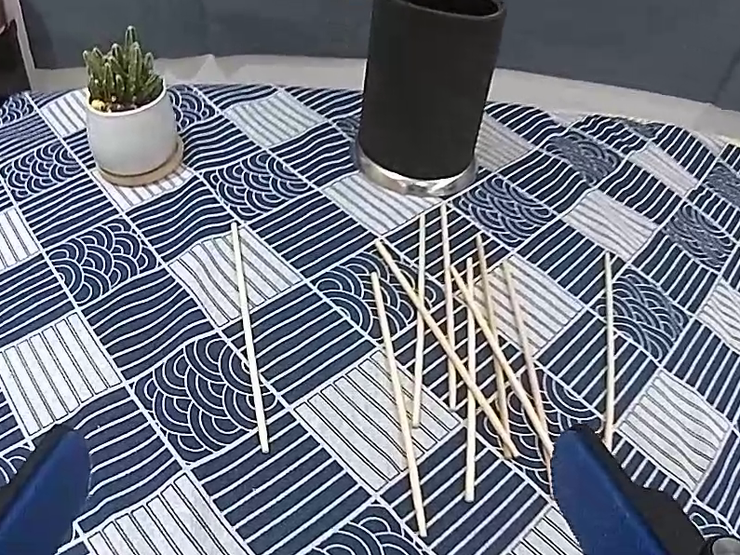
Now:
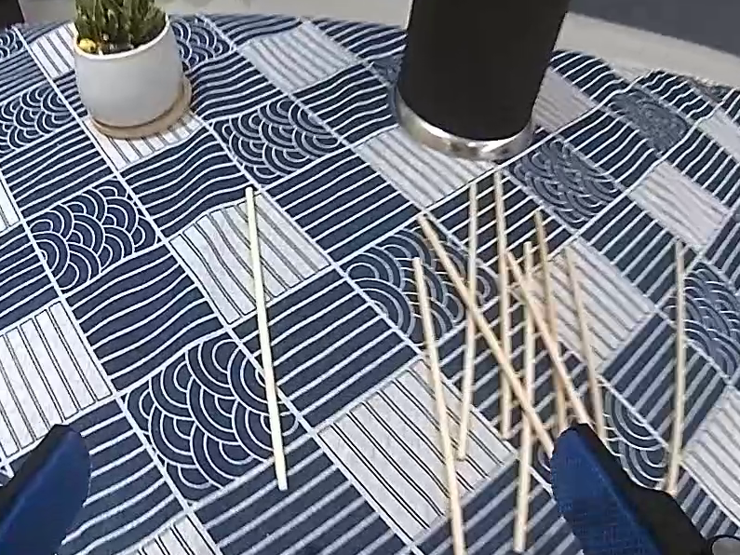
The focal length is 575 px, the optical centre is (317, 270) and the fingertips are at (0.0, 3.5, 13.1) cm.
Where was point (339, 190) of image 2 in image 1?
[308, 223]
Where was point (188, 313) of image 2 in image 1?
[184, 318]
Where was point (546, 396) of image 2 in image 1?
[488, 377]
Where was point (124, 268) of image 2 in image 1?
[130, 286]
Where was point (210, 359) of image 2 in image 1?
[204, 353]
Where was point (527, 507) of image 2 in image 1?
[474, 465]
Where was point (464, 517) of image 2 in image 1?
[420, 473]
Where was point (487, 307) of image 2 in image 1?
[434, 309]
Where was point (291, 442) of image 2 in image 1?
[272, 416]
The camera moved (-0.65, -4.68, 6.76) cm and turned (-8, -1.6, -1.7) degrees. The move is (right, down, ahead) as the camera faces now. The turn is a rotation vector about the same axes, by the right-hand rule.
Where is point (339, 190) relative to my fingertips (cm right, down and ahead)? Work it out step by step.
Same point in image 1: (308, 223)
Lens distortion: small
With the camera's turn undone = (308, 223) rotated by (8, 1.6, 1.7) degrees = (327, 141)
Disparity in y = 141 - 190 = -49 px
Pixels from centre = 141 - 270 = -129 px
Depth = (focal length * move down - pixels from centre * move ahead) / disparity = (575 * (-4.68) - (-129) * 6.76) / (-49) = (-2691 - (-872.04)) / (-49) = -1818.96 / (-49) = 37.1 cm
Right of the camera = (x - centre x) * depth / focal length = (339 - 317) * 37.1 / 575 = 1.4 cm
Down from the camera = (y - centre y) * depth / focal length = (190 - 270) * 37.1 / 575 = -5.2 cm
Offset = (right, down, depth) - fingertips = (1.4, -5.2, 37.1) - (0.0, 3.5, 13.1) = (1.4, -8.7, 24.0) cm
Would closing now pinch that exact spot? no
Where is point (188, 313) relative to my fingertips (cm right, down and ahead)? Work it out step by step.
Same point in image 1: (184, 318)
Lens distortion: small
With the camera's turn undone = (184, 318) rotated by (8, 1.6, 1.7) degrees = (201, 234)
Disparity in y = 234 - 313 = -79 px
Pixels from centre = 234 - 270 = -36 px
Depth = (focal length * move down - pixels from centre * move ahead) / disparity = (575 * (-4.68) - (-36) * 6.76) / (-79) = (-2691 - (-243.36)) / (-79) = -2447.64 / (-79) = 31.0 cm
Right of the camera: about -7.1 cm
Down from the camera: about 2.4 cm
Offset = (right, down, depth) - fingertips = (-7.1, 2.4, 31.0) - (0.0, 3.5, 13.1) = (-7.1, -1.1, 17.9) cm
Would closing now pinch that exact spot? no
